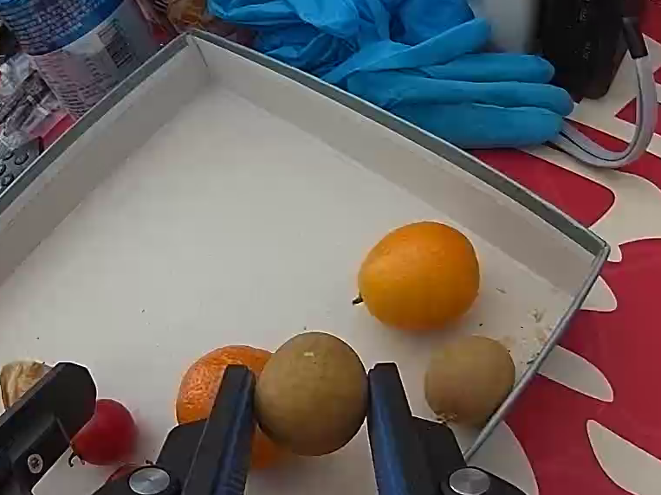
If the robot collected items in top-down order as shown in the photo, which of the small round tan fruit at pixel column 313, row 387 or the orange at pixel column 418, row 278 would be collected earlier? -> The orange
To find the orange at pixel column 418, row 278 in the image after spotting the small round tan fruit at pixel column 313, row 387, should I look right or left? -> Right
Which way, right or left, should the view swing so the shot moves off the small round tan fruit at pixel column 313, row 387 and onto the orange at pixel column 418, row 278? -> Right
